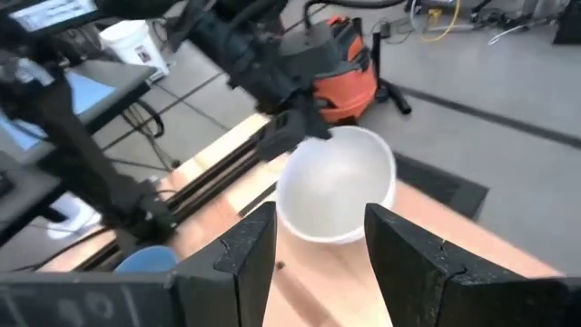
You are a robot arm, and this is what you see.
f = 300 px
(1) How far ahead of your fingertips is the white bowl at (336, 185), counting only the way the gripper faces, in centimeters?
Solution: 29.3 centimeters
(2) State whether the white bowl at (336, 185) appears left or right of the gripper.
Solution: right
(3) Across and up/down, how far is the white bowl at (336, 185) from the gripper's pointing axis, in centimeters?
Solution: 5.1 centimeters right, 12.2 centimeters down
